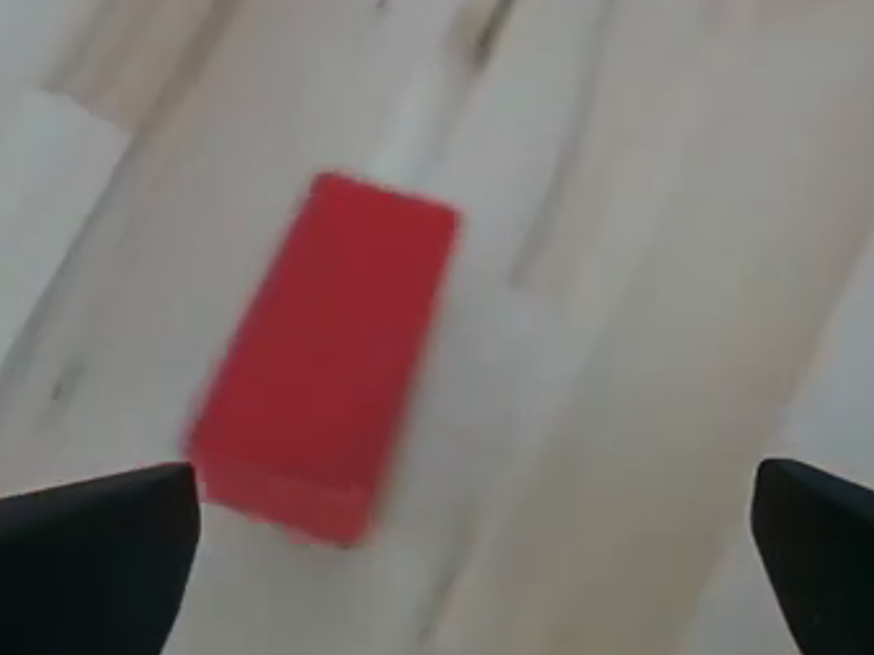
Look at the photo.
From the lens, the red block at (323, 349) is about 5.3in away.
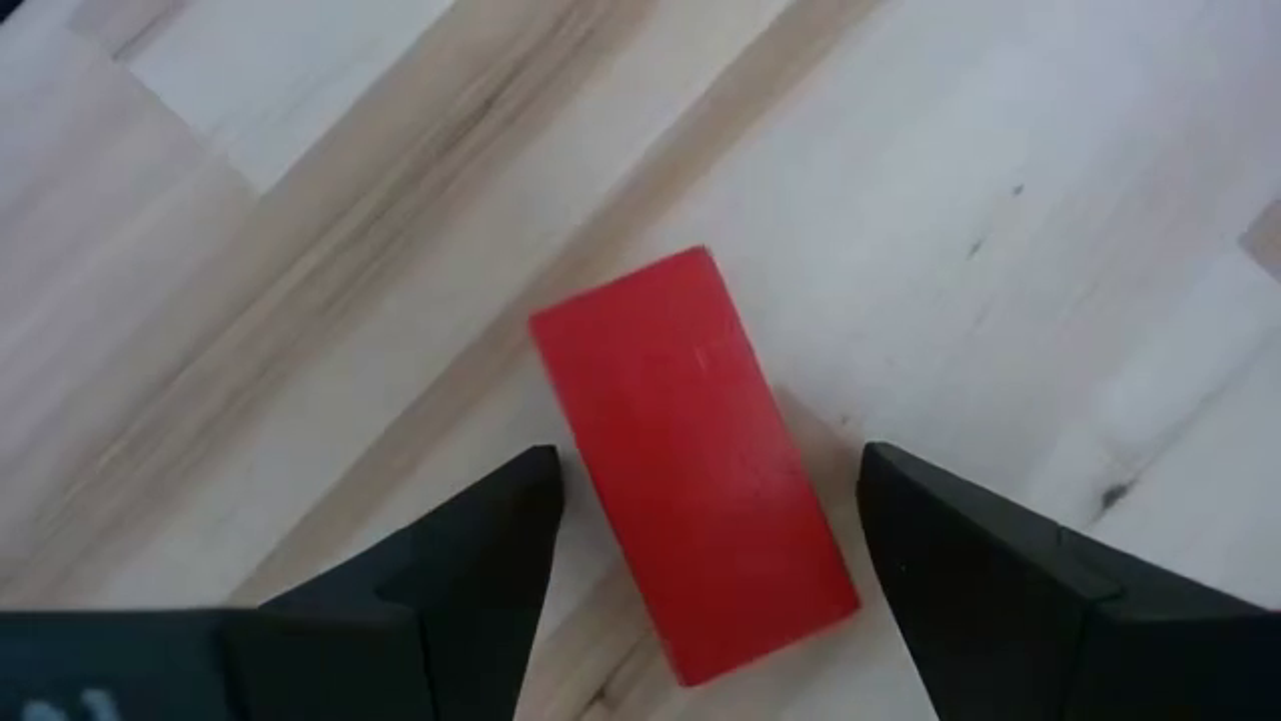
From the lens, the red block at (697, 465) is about 3.1in away.
